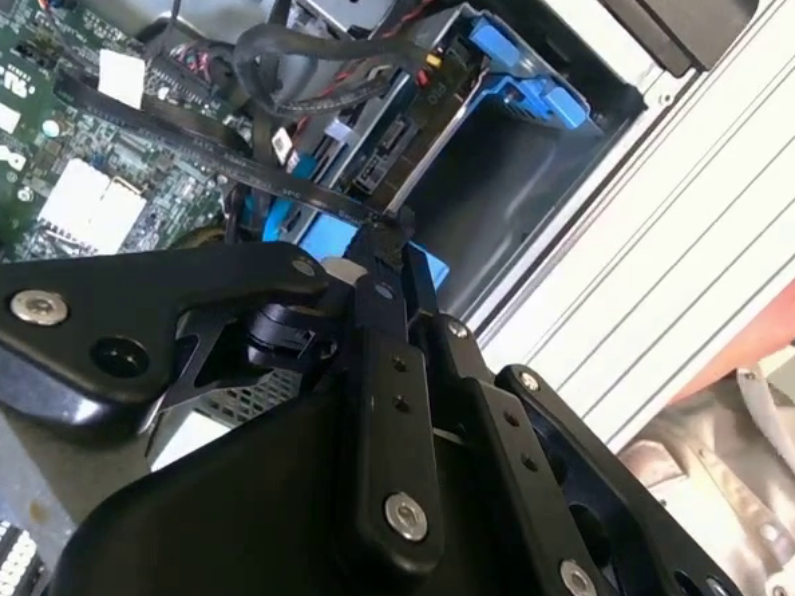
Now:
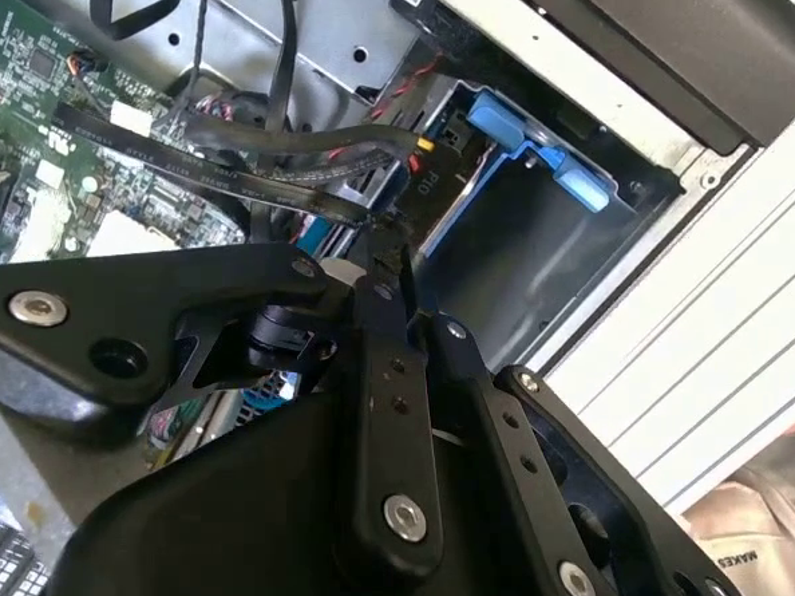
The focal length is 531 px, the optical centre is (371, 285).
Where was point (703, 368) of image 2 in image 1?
[626, 324]
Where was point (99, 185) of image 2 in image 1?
[60, 131]
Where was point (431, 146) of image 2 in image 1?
[439, 62]
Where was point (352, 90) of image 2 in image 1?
[345, 29]
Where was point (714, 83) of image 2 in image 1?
[672, 12]
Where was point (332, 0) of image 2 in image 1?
out of view
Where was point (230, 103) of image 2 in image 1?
[207, 52]
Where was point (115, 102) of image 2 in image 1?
[83, 44]
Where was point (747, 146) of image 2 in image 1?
[694, 70]
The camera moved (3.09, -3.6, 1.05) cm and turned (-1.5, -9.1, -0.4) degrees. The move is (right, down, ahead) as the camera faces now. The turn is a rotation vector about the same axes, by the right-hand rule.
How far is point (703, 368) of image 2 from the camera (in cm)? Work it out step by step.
In image 1: (626, 324)
Lens distortion: small
Corrected for the turn = (626, 324) rotated by (1.5, 9.1, 0.4) degrees = (739, 315)
Shift in y = 315 − 368 = -53 px
Pixels from centre = 315 − 285 = 30 px
Depth = (focal length × move down − pixels from centre × move ahead) ÷ shift = (531 × (-3.6) − 30 × 1.05) ÷ (-53) = (-1911.6 − 31.5) ÷ (-53) = -1943.1 ÷ (-53) = 36.7 cm
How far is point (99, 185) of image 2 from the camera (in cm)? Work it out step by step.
In image 1: (60, 131)
Lens distortion: small
Corrected for the turn = (60, 131) rotated by (1.5, 9.1, 0.4) degrees = (164, 126)
Shift in x = 164 − 99 = 65 px
Pixels from centre = 164 − 371 = -207 px
Depth = (focal length × move right − pixels from centre × move ahead) ÷ shift = (531 × 3.09 − (-207) × 1.05) ÷ 65 = (1640.79 − (-217.35)) ÷ 65 = 1858.14 ÷ 65 = 28.6 cm
